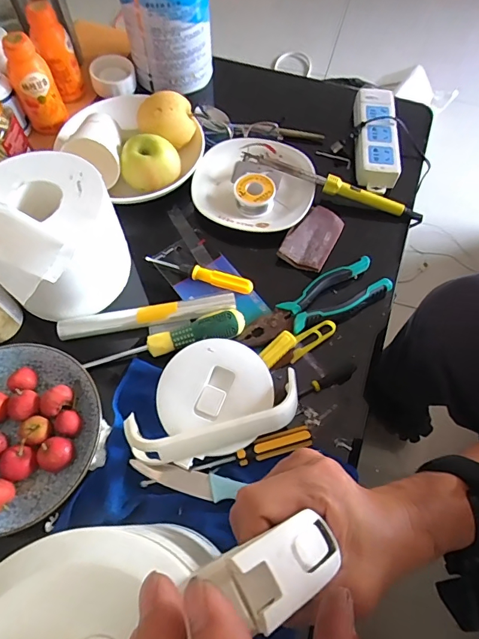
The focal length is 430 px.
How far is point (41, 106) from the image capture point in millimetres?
574

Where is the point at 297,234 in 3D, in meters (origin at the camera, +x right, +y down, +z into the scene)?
(0.074, -0.108, 0.541)

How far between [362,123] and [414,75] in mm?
750

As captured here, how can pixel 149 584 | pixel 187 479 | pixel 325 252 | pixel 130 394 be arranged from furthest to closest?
pixel 325 252 > pixel 130 394 > pixel 187 479 > pixel 149 584

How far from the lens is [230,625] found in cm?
14.2

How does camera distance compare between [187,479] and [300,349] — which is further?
[300,349]

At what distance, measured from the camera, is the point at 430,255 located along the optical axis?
1.031 metres

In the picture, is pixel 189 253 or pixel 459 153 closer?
pixel 189 253

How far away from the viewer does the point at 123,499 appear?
400 mm

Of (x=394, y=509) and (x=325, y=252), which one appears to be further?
(x=325, y=252)

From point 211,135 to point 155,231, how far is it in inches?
6.73

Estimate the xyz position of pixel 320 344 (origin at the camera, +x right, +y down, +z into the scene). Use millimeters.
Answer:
(92, 29, 483)

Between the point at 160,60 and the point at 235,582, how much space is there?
65.1 cm

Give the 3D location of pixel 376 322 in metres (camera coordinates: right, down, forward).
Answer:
(0.165, 0.003, 0.513)

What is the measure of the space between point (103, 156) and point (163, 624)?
492 mm

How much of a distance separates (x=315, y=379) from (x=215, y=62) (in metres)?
0.548

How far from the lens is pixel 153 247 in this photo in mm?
601

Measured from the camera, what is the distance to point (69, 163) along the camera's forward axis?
43.9cm

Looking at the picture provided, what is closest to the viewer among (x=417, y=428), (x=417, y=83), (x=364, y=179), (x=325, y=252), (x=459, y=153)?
(x=325, y=252)

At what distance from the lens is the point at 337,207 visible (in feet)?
1.942

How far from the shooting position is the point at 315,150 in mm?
621

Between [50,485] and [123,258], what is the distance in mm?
260

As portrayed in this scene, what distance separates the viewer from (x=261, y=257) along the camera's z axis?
549 millimetres
